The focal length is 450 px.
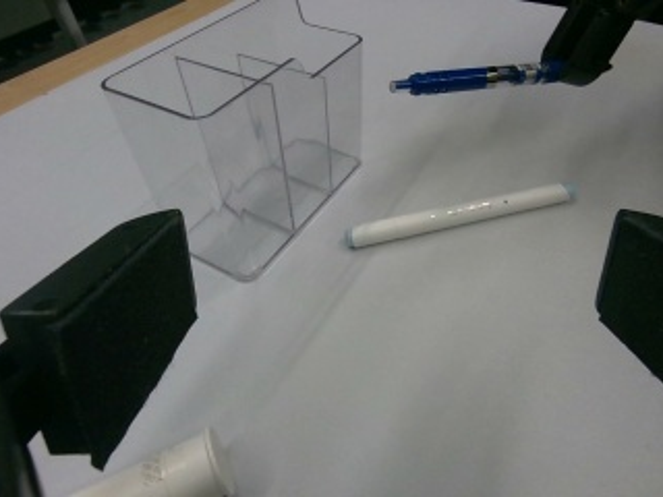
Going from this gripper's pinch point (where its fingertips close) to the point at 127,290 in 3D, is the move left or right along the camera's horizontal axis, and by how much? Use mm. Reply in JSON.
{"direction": "left", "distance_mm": 49}

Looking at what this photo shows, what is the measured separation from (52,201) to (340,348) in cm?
22.1

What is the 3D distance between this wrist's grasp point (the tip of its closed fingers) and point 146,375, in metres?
0.062

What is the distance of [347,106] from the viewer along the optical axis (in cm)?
26.5

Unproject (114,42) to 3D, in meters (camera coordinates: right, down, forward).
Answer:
(-0.239, -0.228, 0.513)

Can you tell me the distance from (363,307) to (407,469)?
0.266 ft

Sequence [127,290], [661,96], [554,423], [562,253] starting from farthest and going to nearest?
[661,96], [562,253], [554,423], [127,290]

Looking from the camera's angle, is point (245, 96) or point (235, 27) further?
point (235, 27)

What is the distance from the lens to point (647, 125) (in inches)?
12.90

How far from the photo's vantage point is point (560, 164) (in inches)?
11.87

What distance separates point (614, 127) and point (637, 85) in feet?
0.252

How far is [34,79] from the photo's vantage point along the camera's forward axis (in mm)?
459

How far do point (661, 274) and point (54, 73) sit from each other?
1.790 ft

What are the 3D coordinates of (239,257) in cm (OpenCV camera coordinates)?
(-4.8, 0.5, 24.0)

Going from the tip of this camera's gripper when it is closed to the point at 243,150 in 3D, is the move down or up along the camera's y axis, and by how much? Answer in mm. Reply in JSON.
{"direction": "up", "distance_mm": 46}

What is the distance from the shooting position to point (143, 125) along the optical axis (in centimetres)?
19.7

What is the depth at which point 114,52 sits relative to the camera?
493 millimetres

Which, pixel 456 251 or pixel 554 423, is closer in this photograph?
pixel 554 423

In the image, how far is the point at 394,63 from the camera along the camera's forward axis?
1.361ft

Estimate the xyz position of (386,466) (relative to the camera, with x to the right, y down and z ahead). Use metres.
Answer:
(0.022, 0.088, 0.180)

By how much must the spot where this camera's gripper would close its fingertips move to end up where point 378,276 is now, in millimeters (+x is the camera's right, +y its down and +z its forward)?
(8, 13, 136)

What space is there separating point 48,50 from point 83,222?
2.048 metres

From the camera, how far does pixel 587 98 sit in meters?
0.358

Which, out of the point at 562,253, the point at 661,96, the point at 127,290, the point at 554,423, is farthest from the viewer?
the point at 661,96

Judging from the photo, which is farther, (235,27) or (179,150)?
(235,27)

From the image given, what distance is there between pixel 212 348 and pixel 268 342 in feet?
0.089

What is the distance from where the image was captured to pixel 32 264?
27.0 cm
